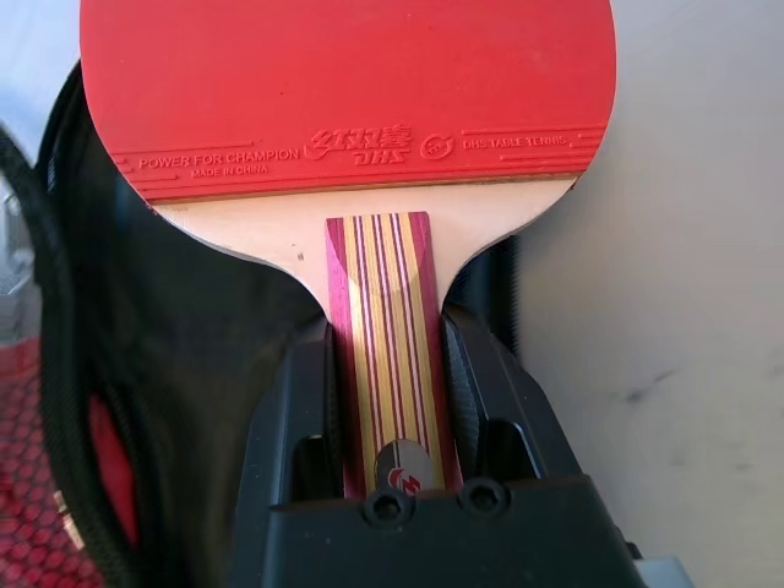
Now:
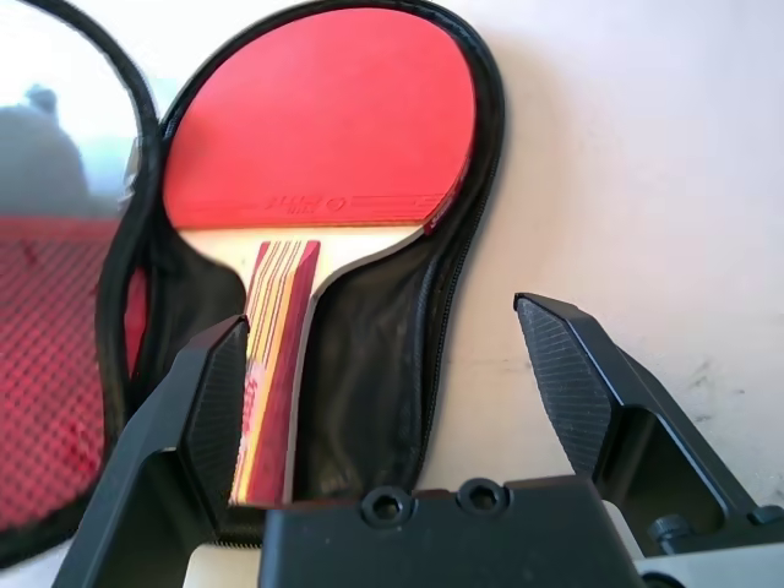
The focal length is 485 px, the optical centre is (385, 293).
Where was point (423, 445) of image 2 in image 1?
hidden
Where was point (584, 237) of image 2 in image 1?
[620, 248]
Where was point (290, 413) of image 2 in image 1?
hidden
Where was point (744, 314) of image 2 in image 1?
out of view
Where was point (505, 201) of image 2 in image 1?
hidden
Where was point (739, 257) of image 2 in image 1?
[776, 240]
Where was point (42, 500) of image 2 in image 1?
out of view
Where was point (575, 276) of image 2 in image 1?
[622, 295]
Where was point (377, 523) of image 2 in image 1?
on the gripper
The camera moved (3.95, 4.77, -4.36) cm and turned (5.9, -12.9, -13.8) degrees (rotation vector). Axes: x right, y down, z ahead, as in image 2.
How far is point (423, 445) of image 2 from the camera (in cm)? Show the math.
Same point in image 1: hidden, so can't triangulate
Estimated depth ≈ 17.4 cm
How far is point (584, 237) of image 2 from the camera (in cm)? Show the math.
Same point in image 1: (620, 248)
Lens distortion: small
With the camera's turn undone = (620, 248) rotated by (-5.9, 12.9, 13.8) degrees = (772, 376)
Shift in x = 772 - 584 = 188 px
Pixels from centre = 772 - 385 = 387 px
Depth = (focal length × move right - pixels from centre × move ahead) / shift = (485 × 3.95 - 387 × (-4.36)) / 188 = (1915.75 - (-1687.32)) / 188 = 3603.07 / 188 = 19.2 cm
